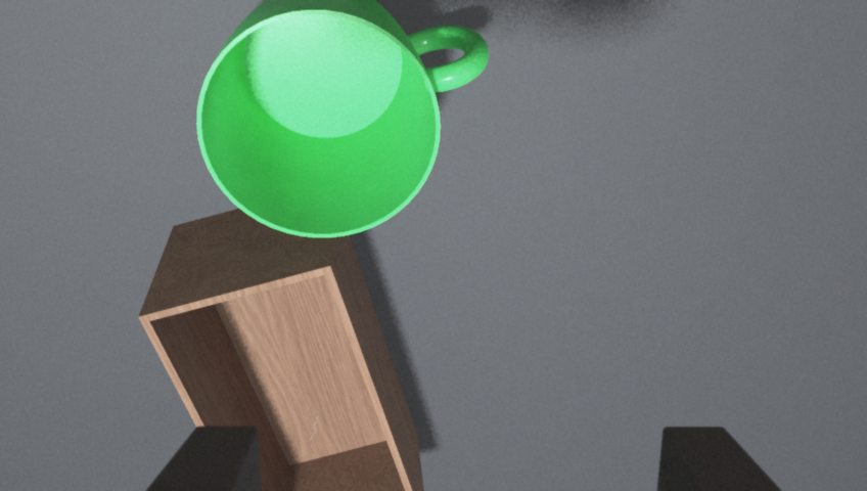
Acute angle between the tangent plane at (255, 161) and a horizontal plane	86 degrees
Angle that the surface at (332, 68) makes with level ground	0 degrees
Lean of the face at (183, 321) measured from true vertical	0 degrees
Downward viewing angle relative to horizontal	60 degrees
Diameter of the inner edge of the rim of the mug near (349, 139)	88 mm
